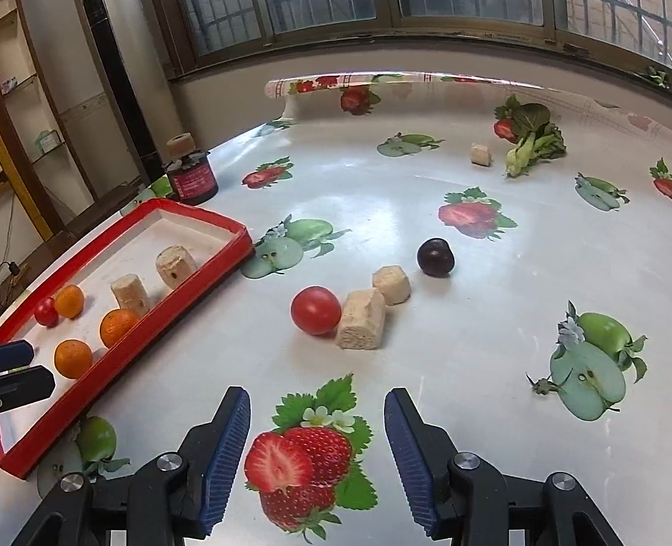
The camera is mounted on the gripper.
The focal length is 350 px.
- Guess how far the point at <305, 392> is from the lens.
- 19.6 cm
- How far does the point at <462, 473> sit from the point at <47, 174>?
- 230.0 cm
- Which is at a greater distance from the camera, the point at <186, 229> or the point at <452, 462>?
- the point at <186, 229>
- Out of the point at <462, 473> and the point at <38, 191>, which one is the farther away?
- the point at <38, 191>
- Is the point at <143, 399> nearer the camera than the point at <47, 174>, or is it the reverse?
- the point at <143, 399>
